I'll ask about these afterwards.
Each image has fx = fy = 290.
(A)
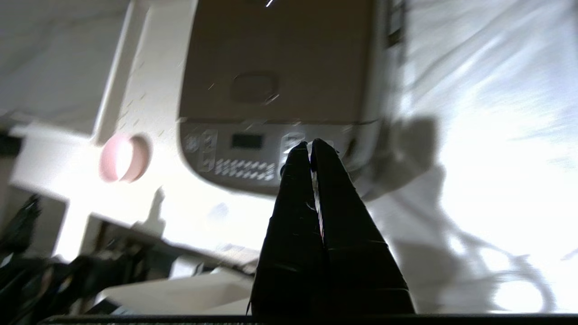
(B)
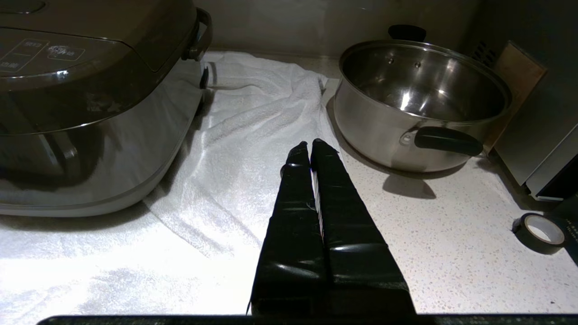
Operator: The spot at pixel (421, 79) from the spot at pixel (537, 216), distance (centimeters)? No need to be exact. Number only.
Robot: 28
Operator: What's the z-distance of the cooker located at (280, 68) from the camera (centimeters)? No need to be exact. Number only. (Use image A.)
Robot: 30
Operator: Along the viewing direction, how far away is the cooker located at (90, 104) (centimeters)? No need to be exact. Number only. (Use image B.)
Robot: 23
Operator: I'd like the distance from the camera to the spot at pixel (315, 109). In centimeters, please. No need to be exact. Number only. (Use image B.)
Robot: 51
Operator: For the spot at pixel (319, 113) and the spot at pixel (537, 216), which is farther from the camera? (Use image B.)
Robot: spot at pixel (319, 113)
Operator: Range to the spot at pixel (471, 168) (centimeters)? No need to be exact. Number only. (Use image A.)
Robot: 37
